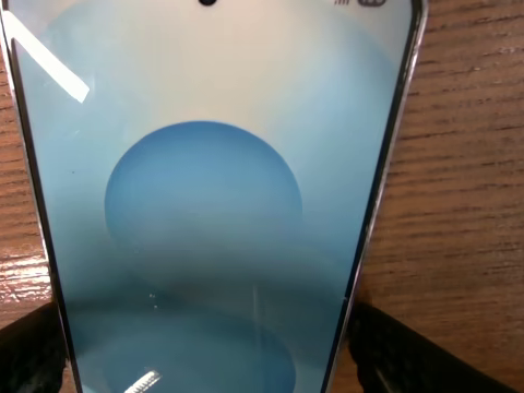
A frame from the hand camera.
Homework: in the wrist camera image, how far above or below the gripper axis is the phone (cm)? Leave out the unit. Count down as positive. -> -5.7
